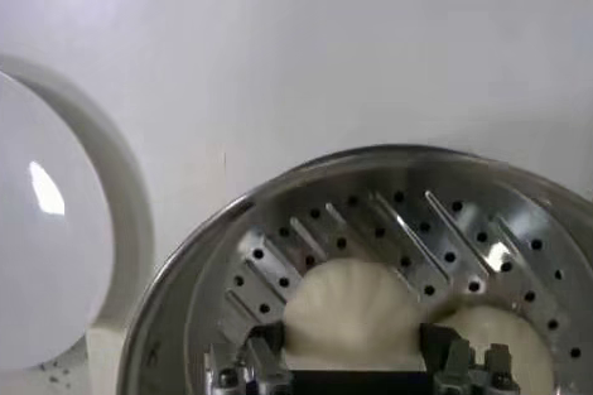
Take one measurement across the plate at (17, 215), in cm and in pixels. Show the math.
Actual size ≈ 29.8 cm
Edges: (18, 82), (18, 367)
Size in the image = 367 − 82 = 285 px
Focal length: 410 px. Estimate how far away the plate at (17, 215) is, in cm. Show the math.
Distance = focal length × actual size ÷ size in the image = 410 × 29.8 ÷ 285 = 42.9 cm
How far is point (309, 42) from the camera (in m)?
0.371
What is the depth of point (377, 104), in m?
0.379
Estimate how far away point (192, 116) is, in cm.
39.5
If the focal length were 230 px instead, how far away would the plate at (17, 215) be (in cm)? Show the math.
Distance = focal length × actual size ÷ size in the image = 230 × 29.8 ÷ 285 = 24.0 cm
